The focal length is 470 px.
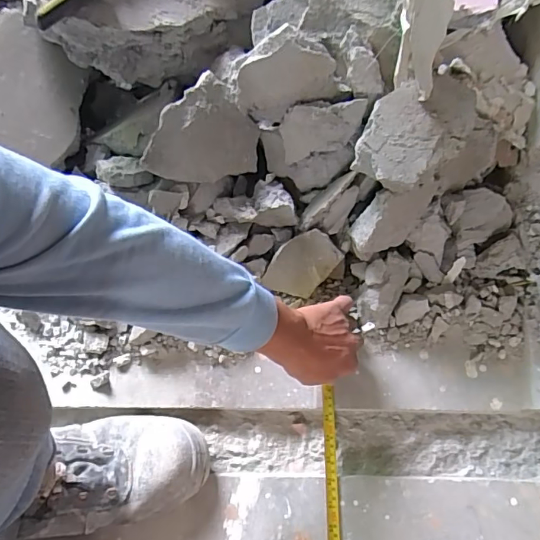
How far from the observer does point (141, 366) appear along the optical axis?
62.2cm

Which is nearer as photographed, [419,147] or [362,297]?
[419,147]

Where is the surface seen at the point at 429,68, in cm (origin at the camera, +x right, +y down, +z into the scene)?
(18.7, -23.6, 56.4)

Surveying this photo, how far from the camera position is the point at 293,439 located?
0.599 meters

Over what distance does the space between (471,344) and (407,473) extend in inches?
7.35

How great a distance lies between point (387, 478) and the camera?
555mm

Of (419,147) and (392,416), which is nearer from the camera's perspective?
(419,147)

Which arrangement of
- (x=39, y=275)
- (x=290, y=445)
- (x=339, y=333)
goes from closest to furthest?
(x=39, y=275) → (x=339, y=333) → (x=290, y=445)

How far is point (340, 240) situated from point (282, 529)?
0.362 m

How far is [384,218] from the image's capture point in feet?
1.867

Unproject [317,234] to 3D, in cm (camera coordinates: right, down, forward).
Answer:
(6.2, -4.6, 61.4)

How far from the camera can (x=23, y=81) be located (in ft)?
2.179

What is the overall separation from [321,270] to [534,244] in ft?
0.943

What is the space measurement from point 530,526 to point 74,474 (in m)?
0.515

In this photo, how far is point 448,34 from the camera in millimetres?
634

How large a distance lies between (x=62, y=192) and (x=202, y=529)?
0.433 metres

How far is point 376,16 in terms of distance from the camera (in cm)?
59.0

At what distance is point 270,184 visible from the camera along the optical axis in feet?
2.095

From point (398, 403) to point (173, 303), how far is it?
14.00 inches

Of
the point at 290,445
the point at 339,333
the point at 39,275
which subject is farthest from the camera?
the point at 290,445

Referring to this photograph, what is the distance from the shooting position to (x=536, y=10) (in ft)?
2.152

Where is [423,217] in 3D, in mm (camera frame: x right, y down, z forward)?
(199, -67, 609)

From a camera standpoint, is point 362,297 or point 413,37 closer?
point 413,37
